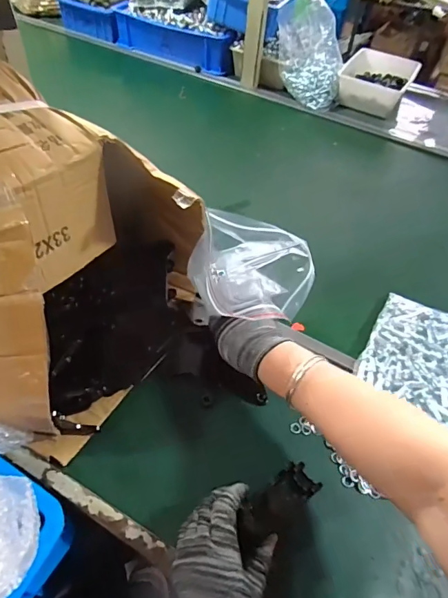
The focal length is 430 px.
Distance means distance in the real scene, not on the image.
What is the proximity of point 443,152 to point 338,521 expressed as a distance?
84.7 centimetres

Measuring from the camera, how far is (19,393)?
404mm

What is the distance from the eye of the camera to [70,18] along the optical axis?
1.251 meters

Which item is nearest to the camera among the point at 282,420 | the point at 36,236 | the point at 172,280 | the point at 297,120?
the point at 36,236

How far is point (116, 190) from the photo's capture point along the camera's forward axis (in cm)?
50.7

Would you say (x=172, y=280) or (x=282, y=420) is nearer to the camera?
(x=282, y=420)

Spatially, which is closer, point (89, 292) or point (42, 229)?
point (42, 229)

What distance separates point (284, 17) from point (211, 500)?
104.3 centimetres

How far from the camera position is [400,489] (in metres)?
0.355

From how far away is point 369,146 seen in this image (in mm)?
985

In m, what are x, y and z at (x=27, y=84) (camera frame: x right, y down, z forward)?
(-0.200, -0.217, 0.429)

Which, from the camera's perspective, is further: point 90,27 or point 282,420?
point 90,27

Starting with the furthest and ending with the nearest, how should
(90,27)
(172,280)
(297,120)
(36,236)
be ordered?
(90,27), (297,120), (172,280), (36,236)

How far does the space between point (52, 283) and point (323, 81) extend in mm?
875

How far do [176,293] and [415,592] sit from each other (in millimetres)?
432

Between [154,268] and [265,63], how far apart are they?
781 millimetres

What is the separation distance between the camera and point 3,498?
1.254ft

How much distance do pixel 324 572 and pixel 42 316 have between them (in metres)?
0.374

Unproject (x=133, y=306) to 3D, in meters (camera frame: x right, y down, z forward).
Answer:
(-0.113, 0.010, 0.530)

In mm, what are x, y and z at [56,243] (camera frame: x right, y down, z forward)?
(-166, -55, 423)

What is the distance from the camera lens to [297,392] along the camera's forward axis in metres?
0.435

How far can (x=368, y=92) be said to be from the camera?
100.6 cm

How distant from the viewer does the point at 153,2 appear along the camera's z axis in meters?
1.105
